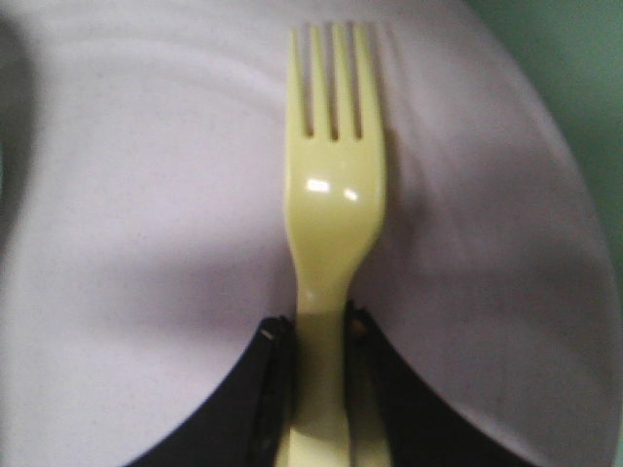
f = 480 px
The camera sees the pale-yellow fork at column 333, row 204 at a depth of 10.5 cm.
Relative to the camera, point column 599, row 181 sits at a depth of 11.2 cm.
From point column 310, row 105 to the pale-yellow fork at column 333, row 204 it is 2.3 cm.
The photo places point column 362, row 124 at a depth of 10.3 cm.
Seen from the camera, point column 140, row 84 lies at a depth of 11.4 cm.
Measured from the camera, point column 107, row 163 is 11.9 cm away.
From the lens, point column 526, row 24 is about 10.6 cm away.
